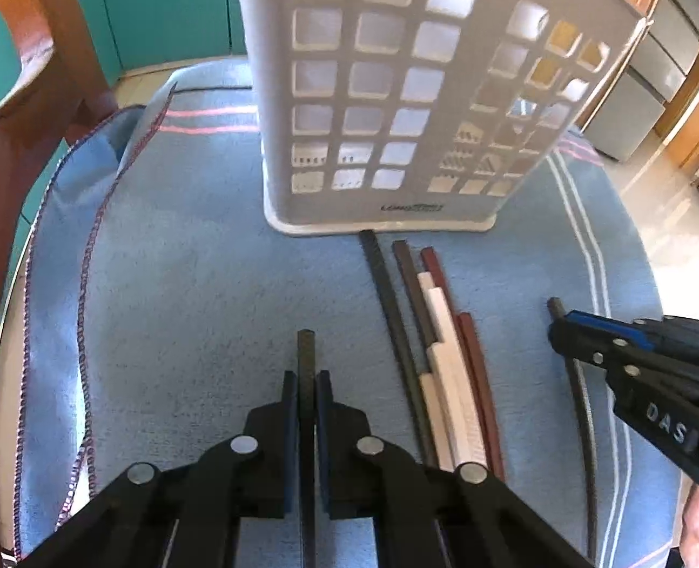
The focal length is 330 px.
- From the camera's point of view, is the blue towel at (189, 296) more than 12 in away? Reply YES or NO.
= NO
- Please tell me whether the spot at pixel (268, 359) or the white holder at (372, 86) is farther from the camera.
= spot at pixel (268, 359)
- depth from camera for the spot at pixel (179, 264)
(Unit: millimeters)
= 145
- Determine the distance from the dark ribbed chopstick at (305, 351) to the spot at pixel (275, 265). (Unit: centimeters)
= 4.6
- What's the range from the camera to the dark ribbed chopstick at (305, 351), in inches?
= 5.5
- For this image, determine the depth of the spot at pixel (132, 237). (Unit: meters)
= 0.146
